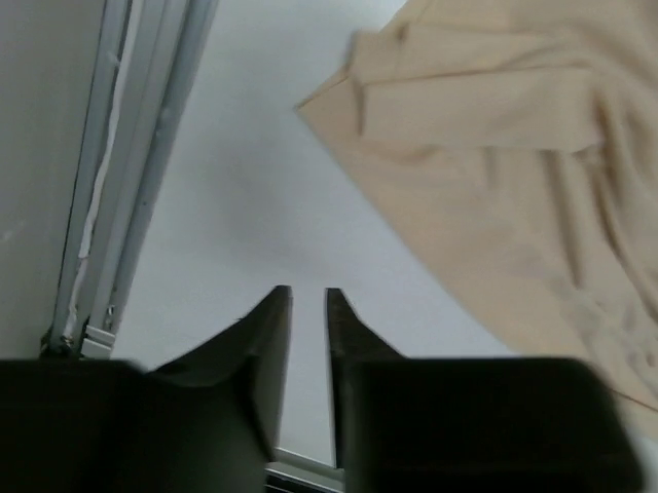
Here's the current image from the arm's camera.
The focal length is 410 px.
[request] How far is the spot at (102, 201) to the spot at (533, 20), in inches? No need to be exact.
[reply] 11 in.
[request] If I drew a straight line from the spot at (316, 401) to the spot at (451, 92), how long would it be, in inches? No need to be exact.
[reply] 10 in.
[request] The spot at (451, 92) is it farther from camera than the spot at (102, 201)? Return a boolean.
[reply] False
[request] Farther one, the spot at (210, 224) or the spot at (533, 20)?
[reply] The spot at (210, 224).
[request] Can you tell how far the spot at (316, 401) is from the camera, in inches? No need to be exact.
[reply] 13 in.
